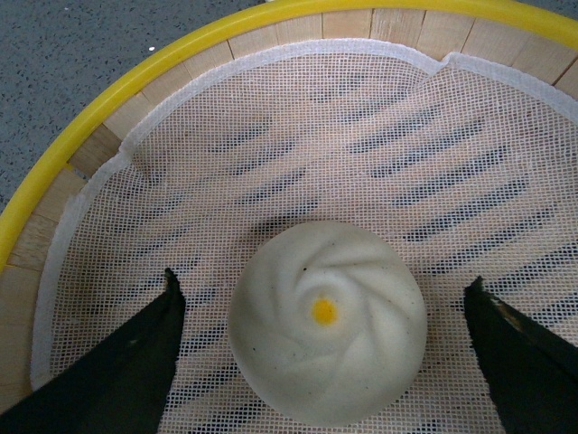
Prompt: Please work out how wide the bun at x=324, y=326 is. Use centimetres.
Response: 5.3 centimetres or so.

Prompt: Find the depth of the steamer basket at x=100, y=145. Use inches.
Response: Depth: 4.8 inches.

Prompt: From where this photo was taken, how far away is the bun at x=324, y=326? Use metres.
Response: Roughly 0.086 metres.

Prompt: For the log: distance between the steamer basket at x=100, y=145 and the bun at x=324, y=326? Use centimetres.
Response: 9.6 centimetres or so.

